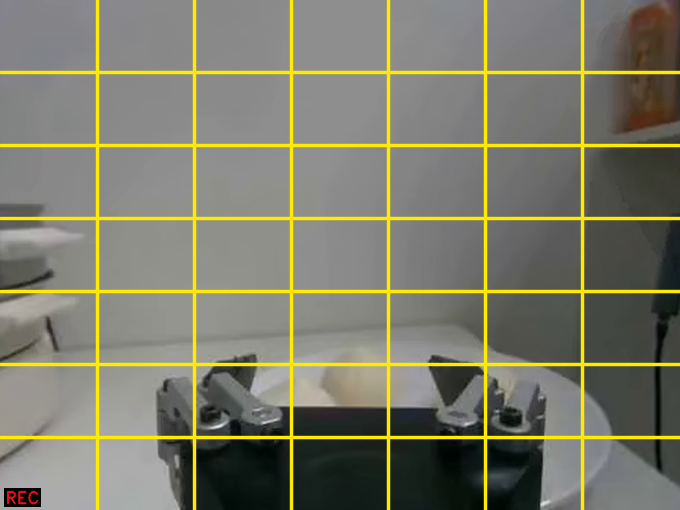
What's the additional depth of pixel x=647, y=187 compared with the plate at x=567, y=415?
about 39.6 centimeters
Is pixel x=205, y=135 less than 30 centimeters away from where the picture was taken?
no
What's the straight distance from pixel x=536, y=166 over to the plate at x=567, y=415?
about 46.5 centimeters
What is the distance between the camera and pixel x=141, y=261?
about 64.6 centimeters
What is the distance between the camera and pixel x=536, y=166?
about 71.9 centimeters
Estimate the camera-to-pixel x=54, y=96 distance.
about 60.3 centimeters
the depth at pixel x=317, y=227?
about 67.6 centimeters
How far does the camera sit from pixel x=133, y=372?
about 54.4 centimeters
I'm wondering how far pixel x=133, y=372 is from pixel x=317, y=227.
about 31.5 centimeters
